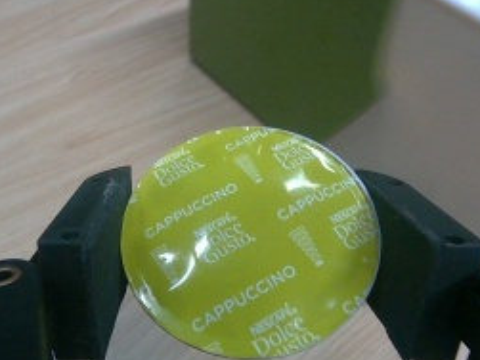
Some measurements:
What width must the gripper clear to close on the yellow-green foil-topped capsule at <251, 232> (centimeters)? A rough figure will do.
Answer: 5 cm.
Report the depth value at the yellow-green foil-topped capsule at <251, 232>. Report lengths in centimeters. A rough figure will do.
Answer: 8 cm.
